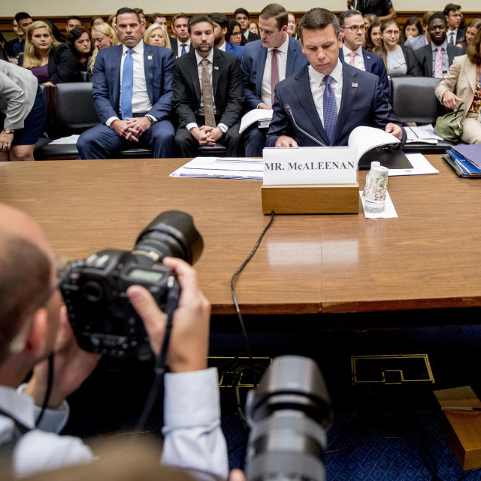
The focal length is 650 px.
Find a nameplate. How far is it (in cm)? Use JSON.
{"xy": [310, 165], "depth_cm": 179.6}
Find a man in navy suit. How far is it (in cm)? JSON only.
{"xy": [131, 95], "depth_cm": 354.2}
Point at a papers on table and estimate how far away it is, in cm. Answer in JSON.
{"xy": [222, 168], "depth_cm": 222.5}
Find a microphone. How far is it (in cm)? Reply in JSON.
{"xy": [300, 128], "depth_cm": 226.1}
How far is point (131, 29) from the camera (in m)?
3.505
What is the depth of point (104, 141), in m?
3.258
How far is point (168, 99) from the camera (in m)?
3.539
